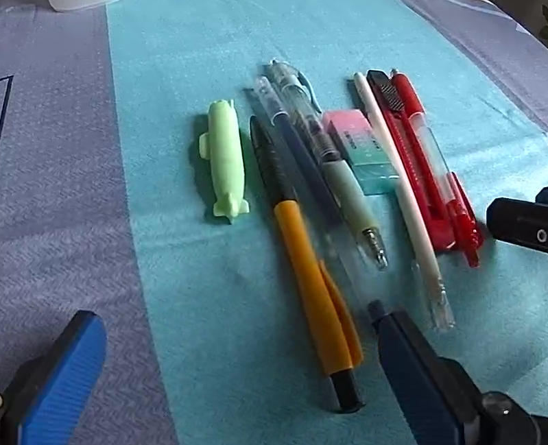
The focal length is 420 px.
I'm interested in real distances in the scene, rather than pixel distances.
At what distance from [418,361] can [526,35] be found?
1.306ft

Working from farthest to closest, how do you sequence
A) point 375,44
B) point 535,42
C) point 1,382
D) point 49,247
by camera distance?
1. point 535,42
2. point 375,44
3. point 49,247
4. point 1,382

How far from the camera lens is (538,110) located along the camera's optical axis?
250 millimetres

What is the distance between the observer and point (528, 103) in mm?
253

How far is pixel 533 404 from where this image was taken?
4.95 inches

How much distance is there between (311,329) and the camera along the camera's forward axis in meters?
0.134

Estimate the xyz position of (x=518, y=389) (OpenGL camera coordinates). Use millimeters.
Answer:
(92, -63, -129)

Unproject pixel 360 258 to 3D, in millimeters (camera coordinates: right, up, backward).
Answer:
(32, -14, -155)

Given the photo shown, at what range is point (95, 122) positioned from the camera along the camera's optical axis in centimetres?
18.6

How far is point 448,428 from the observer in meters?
0.071

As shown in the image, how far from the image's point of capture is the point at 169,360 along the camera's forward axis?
12.5 centimetres

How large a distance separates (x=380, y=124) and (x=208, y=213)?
0.320 feet

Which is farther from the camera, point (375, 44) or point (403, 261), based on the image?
point (375, 44)

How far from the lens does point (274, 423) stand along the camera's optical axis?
0.384 feet

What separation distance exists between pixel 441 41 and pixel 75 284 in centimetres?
30.0

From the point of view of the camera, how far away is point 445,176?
0.599ft

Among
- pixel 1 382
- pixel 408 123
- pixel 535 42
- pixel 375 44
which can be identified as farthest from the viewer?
pixel 535 42

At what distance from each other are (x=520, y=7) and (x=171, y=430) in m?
1.013

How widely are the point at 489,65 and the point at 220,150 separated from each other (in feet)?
0.776

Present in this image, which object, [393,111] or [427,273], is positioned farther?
[393,111]

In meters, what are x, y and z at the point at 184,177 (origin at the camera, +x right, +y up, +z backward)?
(-0.037, 0.018, -0.171)

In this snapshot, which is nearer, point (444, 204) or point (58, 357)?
point (58, 357)

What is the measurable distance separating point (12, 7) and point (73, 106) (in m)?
0.169
